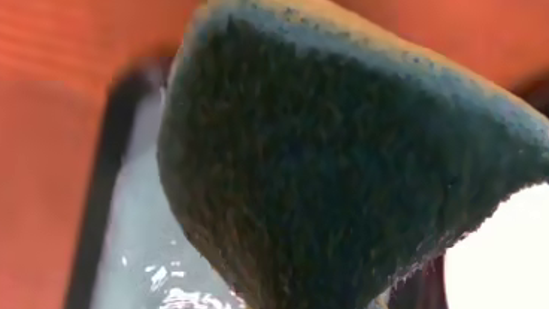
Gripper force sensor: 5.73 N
Does the surface at (x=267, y=105) fall at a range of less than 10 cm from the camera?
yes
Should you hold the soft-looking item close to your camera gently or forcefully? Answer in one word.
Gently
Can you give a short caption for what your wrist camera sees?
Close-up of a dark green scouring pad
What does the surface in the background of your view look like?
It is a blurry reddish-orange surface that looks like wood.
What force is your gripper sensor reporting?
My gripper force sensor is reporting 5.73 N.
